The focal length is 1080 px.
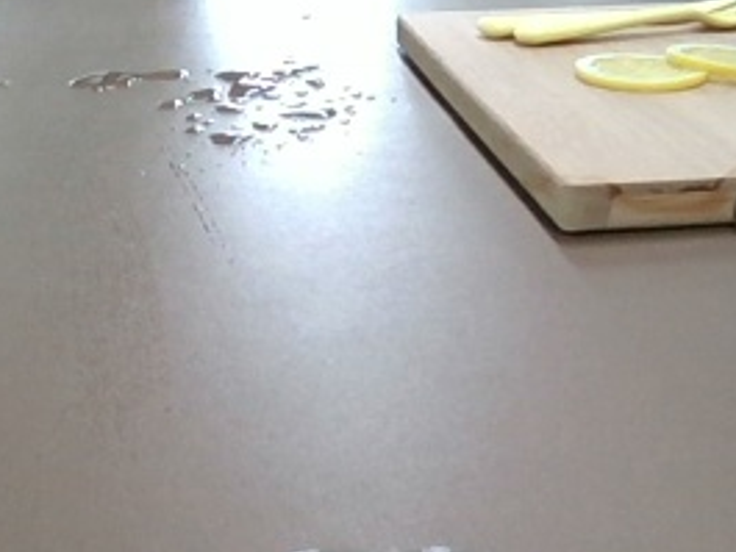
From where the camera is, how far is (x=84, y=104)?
55.9 centimetres

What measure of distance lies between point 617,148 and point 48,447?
240 mm

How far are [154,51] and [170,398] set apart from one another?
0.44 m

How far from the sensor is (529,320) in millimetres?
310

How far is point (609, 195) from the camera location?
0.36 m

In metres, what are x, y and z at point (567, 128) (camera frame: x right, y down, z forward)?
(0.076, -0.055, 0.425)

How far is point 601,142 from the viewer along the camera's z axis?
408 mm

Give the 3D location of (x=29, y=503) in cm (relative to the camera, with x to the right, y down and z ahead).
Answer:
(-7.4, 5.0, 22.8)

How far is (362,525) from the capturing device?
0.720ft

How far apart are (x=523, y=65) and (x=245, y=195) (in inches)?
6.92

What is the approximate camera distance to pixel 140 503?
0.747 feet

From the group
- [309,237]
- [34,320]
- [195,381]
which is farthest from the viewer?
[309,237]

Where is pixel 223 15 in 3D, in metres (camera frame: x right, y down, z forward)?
(-0.102, -0.181, 0.776)

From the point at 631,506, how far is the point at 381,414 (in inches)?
2.58

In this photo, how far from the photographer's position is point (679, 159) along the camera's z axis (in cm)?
38.9

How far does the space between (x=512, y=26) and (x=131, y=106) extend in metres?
0.20

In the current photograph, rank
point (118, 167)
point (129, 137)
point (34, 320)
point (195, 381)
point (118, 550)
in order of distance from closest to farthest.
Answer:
point (118, 550) → point (195, 381) → point (34, 320) → point (118, 167) → point (129, 137)

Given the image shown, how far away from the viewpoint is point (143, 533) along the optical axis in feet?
0.71

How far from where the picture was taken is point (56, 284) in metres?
0.34

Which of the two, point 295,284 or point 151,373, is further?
point 295,284

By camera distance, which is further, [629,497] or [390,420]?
[390,420]

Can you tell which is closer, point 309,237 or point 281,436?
point 281,436

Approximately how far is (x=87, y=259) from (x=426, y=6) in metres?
0.48
